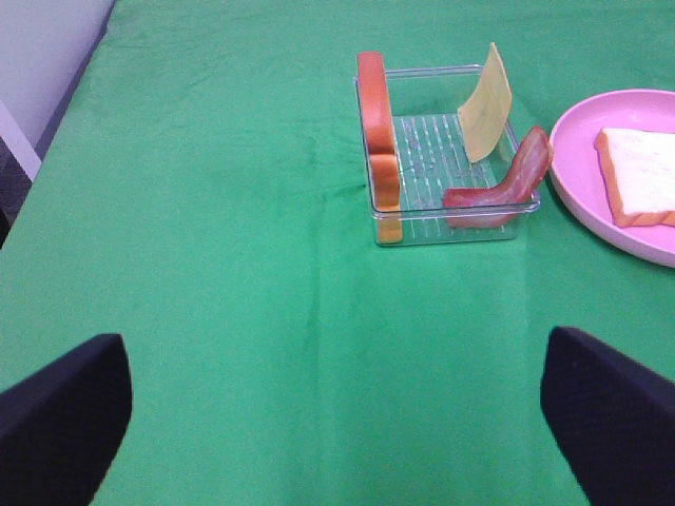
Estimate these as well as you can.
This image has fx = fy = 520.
Depth-wise, the surface at (498,167) exceeds the surface at (61,343) by 9.9 cm.
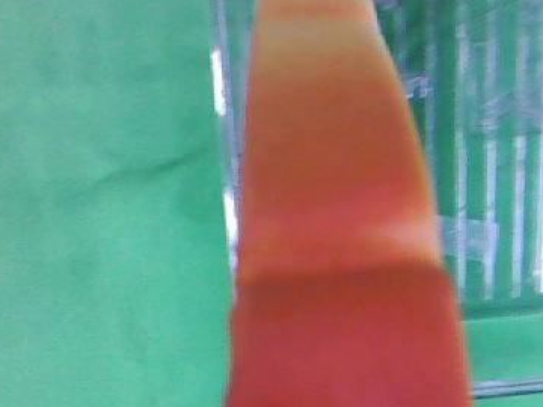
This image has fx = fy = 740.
Depth-wise, the surface at (486,64) exceeds the surface at (285,300) by 19.9 cm.
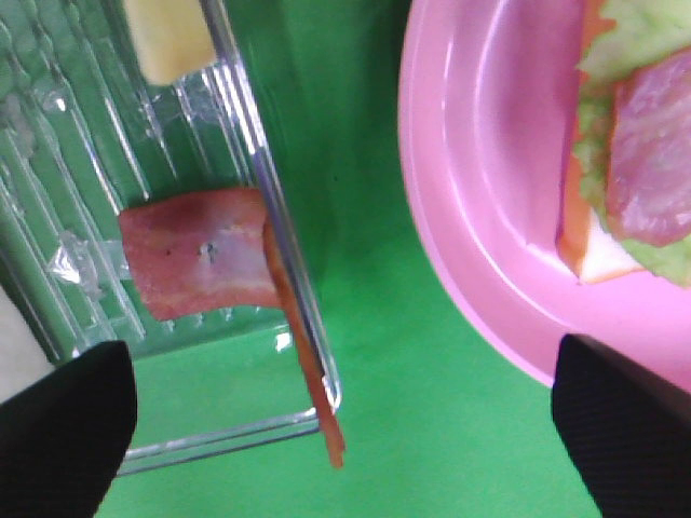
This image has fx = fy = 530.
Depth-wise, the surface at (308,453) exceeds the surface at (106,273) by 3.1 cm.
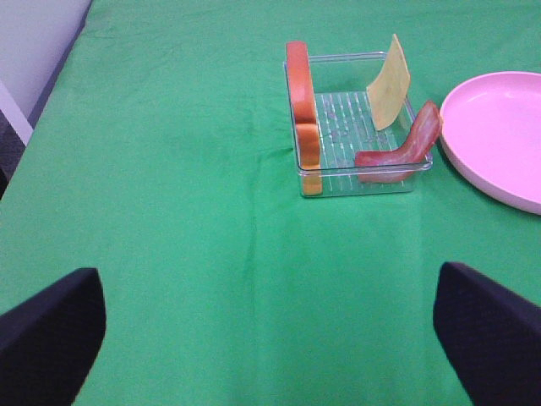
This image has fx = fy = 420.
Depth-wise, the surface at (453,276) exceeds the surface at (510,366) by 2.2 cm.
